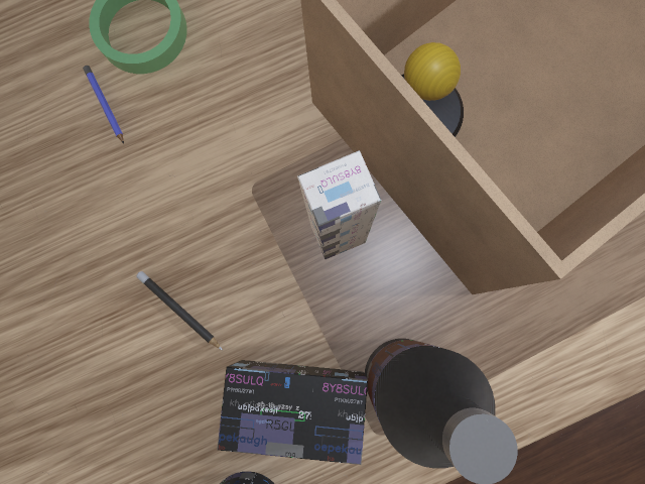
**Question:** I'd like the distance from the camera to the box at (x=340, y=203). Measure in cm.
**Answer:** 35.7

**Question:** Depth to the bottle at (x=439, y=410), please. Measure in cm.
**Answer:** 28.5

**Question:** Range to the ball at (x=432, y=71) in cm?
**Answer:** 49.2

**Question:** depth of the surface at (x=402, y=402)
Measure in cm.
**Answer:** 33.1

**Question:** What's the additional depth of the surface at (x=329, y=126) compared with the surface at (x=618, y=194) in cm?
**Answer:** 17.3

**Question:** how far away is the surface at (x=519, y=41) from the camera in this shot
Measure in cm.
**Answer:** 58.3

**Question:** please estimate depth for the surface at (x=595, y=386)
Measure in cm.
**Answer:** 53.6

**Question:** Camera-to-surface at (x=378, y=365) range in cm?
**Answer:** 43.4

